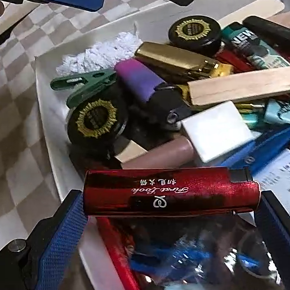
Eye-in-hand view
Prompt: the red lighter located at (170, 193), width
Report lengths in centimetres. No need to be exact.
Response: 2 cm

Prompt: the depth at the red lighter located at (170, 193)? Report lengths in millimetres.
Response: 103 mm

